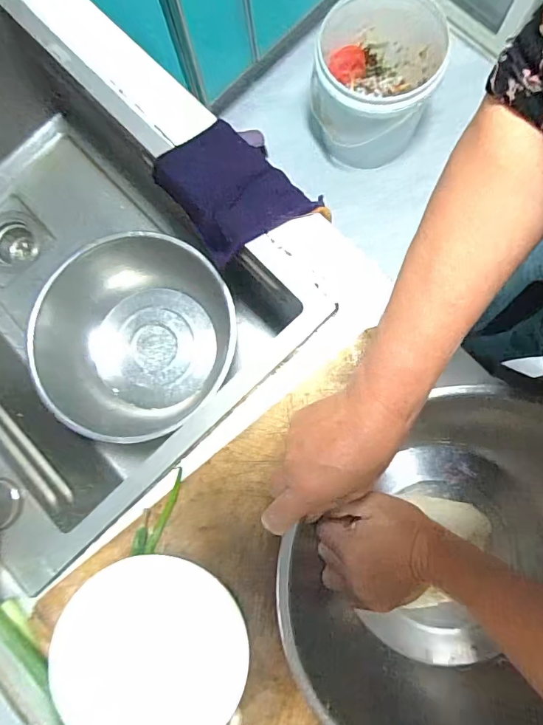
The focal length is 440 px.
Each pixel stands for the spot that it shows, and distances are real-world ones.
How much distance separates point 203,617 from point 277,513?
117 mm

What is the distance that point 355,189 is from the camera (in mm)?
1312

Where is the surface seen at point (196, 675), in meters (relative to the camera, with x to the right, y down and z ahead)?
(-0.057, 0.239, 0.335)

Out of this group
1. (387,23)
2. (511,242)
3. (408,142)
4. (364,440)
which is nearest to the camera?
(511,242)

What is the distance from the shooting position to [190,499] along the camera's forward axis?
43.1cm

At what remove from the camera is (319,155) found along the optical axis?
4.489 feet

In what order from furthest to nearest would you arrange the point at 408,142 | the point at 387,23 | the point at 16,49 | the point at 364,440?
the point at 408,142 > the point at 387,23 > the point at 16,49 > the point at 364,440

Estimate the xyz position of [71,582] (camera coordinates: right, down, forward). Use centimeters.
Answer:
(-19.4, 21.4, 42.7)

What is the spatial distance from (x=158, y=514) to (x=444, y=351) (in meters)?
0.31

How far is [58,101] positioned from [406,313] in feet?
2.52

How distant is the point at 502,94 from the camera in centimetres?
22.5

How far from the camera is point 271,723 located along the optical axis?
402 mm

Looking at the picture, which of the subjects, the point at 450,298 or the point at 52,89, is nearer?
the point at 450,298

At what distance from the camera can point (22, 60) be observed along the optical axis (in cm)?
67.6

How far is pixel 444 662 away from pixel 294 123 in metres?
1.42

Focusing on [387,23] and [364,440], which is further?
[387,23]

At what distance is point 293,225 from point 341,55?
0.98m

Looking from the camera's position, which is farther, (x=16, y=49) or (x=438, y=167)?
(x=438, y=167)

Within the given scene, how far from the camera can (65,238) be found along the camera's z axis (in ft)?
2.47

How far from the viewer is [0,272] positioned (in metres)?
0.74

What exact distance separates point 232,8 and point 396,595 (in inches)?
58.83

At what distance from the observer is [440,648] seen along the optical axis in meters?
0.40

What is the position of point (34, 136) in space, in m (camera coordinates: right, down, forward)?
(-0.414, -0.395, 0.767)
